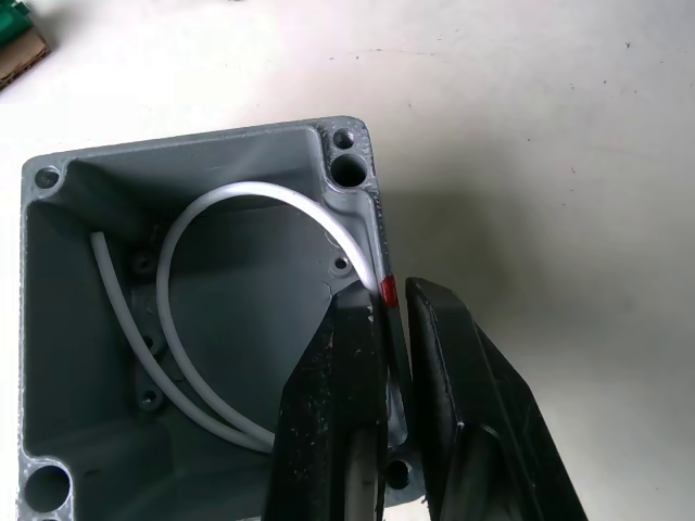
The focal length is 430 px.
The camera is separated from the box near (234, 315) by 11.2 cm.
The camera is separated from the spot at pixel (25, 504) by 7.1 cm.
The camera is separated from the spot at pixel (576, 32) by 13.8 cm.
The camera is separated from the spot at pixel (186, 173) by 9.4 cm.
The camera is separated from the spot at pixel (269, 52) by 14.1 cm.
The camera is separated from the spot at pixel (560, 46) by 13.7 cm.
